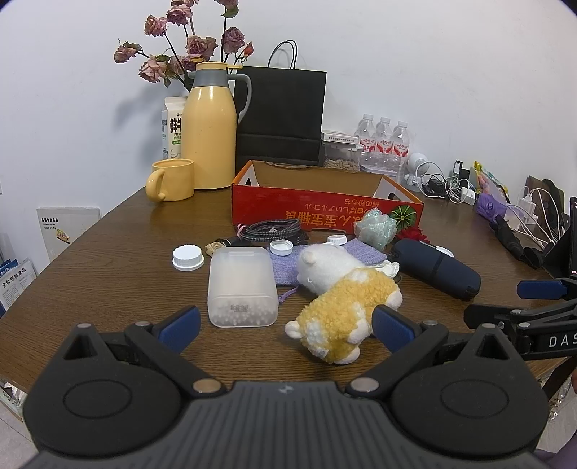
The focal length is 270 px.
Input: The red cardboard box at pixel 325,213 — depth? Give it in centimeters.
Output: 42.9 centimeters
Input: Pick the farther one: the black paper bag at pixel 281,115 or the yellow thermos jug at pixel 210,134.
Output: the black paper bag
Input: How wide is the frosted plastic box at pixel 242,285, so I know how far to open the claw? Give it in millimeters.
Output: 63 millimeters
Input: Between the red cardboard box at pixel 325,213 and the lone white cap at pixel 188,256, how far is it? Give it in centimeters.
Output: 22.4 centimeters
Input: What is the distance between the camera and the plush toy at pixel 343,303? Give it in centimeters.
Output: 20.2 centimeters
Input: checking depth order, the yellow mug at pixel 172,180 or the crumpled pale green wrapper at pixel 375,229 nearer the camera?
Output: the crumpled pale green wrapper
